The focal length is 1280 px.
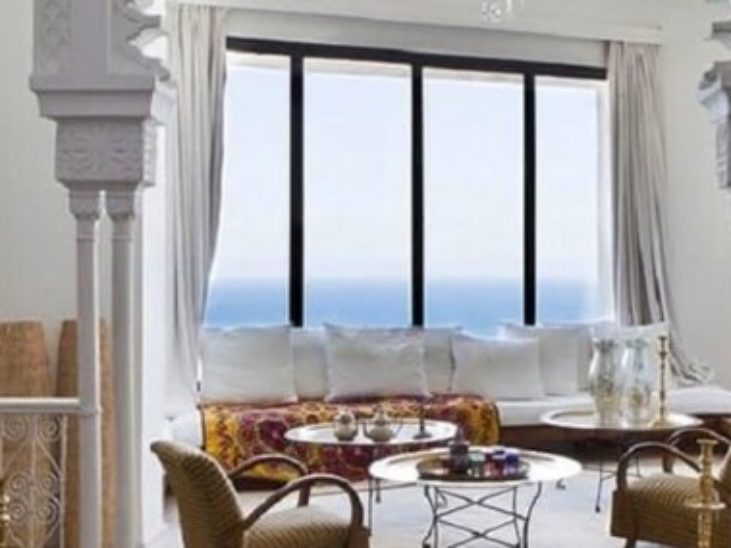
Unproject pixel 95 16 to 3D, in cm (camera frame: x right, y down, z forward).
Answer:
(-95, -91, 451)

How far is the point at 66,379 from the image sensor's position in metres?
6.58

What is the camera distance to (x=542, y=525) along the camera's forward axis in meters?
7.25

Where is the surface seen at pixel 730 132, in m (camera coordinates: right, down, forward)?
(1.29, -0.50, 4.44)

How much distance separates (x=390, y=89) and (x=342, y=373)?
89.4 inches

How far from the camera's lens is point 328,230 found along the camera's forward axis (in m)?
9.66

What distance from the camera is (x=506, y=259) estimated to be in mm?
10157

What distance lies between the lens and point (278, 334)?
9.09m

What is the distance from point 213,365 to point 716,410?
3.61 meters

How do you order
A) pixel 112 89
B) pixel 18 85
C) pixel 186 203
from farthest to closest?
pixel 186 203 → pixel 18 85 → pixel 112 89

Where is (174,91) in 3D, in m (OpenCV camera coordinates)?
(-0.73, -0.70, 4.90)

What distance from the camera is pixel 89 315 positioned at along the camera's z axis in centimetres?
463

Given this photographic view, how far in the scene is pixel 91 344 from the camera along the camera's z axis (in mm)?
4659

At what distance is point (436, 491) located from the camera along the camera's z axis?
712 cm

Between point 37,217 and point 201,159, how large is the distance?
2.38m

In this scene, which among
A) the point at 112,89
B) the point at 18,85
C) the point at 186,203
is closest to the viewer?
the point at 112,89

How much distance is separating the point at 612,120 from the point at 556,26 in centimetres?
89

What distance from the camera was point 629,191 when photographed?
33.2 ft

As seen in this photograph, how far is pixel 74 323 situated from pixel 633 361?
4.06 meters

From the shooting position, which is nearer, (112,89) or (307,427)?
(112,89)

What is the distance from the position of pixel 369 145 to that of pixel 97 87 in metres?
5.39

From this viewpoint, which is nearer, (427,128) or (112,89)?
(112,89)
